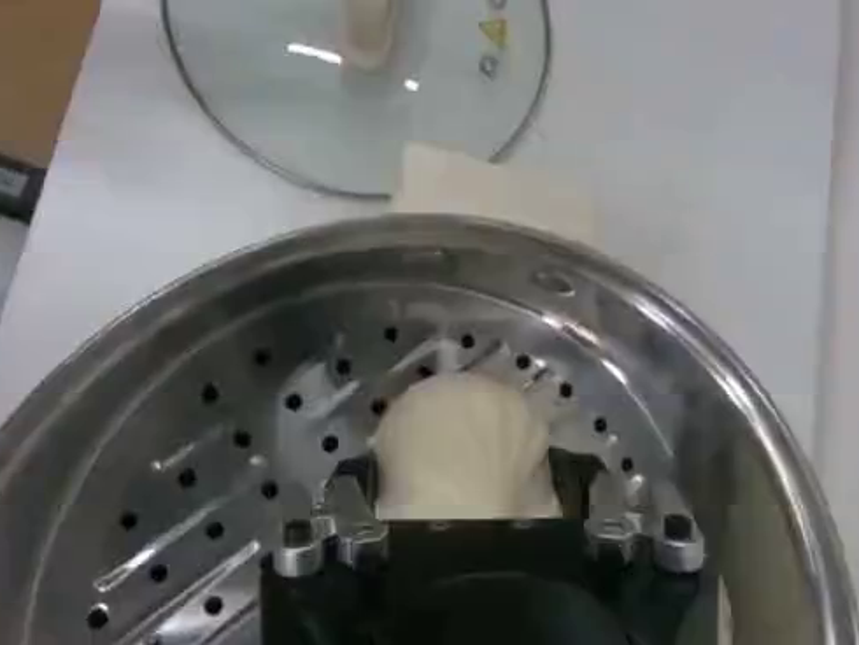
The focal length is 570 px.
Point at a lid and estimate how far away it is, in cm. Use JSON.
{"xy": [347, 88], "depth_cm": 40.5}
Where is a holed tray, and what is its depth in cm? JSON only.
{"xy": [228, 474], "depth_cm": 22.7}
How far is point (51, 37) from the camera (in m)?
1.029
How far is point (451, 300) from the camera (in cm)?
25.1
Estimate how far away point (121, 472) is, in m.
0.217
